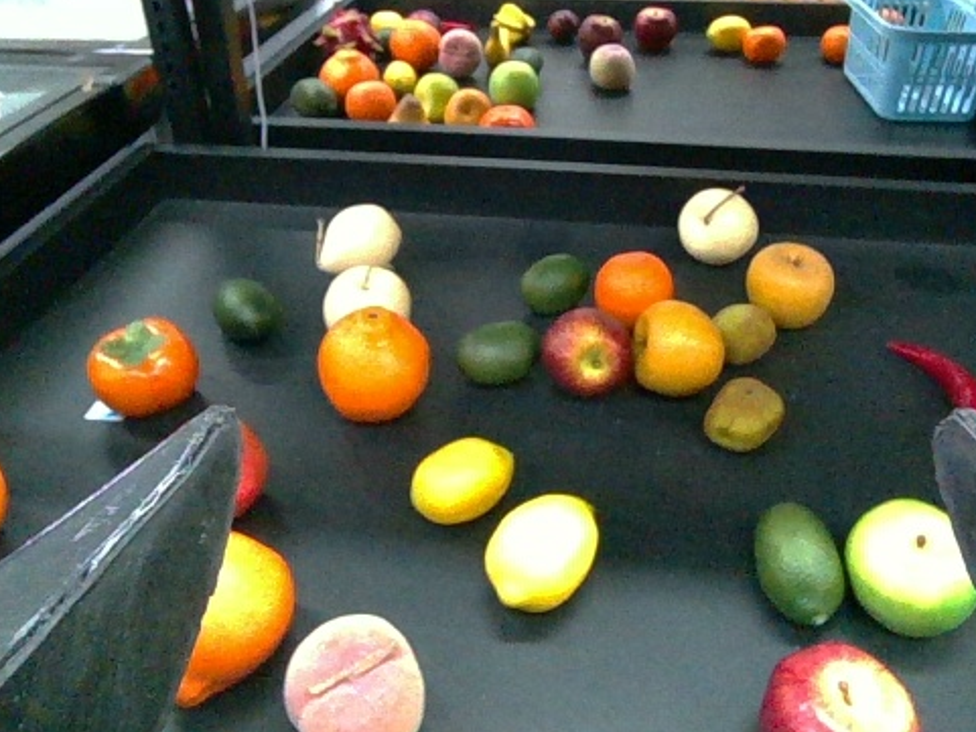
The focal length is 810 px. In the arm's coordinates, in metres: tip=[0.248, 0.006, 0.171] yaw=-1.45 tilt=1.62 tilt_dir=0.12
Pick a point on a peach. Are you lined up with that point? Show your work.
Peach: at (356, 676)
Where the gripper would land if lowered straight down: below the picture
Offset right in the picture ≈ -0.108 m
Offset up in the picture ≈ 0.208 m
Picture right, in the arm's axes = (cos(yaw), sin(yaw)) = (cos(-1.45), sin(-1.45)) = (0.121, -0.993)
Picture up, in the arm's axes = (-sin(yaw), cos(yaw)) = (0.993, 0.121)
Move = offset right · picture right + offset up · picture up = -0.108 · (0.121, -0.993) + 0.208 · (0.993, 0.121) = (0.193, 0.132) m
Goal = tip + move = (0.248, 0.006) + (0.193, 0.132) = (0.441, 0.138) m
Distance to move = √(0.193² + 0.132²) = 0.234 m
Lined up (within 0.02 m)? 0.234 ≥ 0.02, so no
